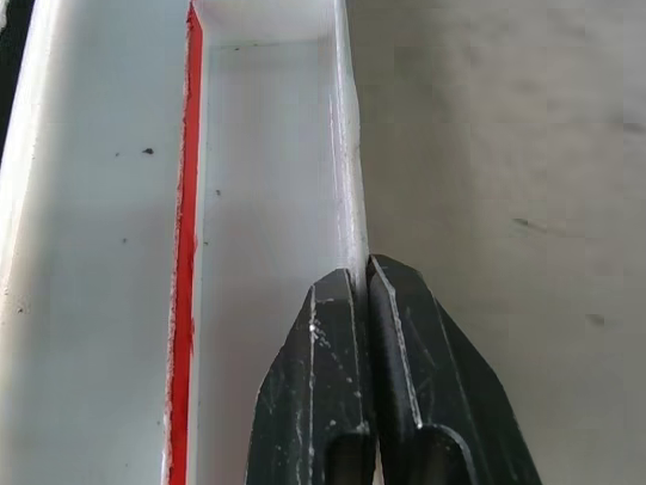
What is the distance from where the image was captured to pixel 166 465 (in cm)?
8.9

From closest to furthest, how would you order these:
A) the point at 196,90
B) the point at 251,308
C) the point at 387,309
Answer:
the point at 387,309
the point at 251,308
the point at 196,90

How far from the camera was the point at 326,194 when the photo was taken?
120 mm

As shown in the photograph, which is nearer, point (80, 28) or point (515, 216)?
point (515, 216)

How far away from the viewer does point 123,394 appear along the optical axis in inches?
3.87

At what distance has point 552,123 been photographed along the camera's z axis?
0.400 feet

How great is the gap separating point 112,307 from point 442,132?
90mm

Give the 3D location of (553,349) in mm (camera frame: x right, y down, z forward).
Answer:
(50, 23, 101)

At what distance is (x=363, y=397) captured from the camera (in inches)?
2.40

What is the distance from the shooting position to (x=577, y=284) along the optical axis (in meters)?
0.107

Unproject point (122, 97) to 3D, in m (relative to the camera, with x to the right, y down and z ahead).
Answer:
(-0.054, -0.039, 0.128)

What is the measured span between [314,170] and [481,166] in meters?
0.042

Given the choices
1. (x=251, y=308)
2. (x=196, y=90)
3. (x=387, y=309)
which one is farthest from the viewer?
(x=196, y=90)

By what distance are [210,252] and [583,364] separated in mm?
86

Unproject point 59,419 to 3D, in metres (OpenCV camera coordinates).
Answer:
(-0.057, 0.038, 0.099)

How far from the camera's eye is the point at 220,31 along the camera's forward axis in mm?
133

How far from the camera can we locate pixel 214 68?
131 mm

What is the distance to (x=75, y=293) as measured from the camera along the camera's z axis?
107mm

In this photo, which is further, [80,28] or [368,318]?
[80,28]

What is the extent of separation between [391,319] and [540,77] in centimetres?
9.2

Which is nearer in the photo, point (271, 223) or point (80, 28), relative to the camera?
point (271, 223)

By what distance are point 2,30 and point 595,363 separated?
0.543 feet

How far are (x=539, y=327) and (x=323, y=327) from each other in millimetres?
57
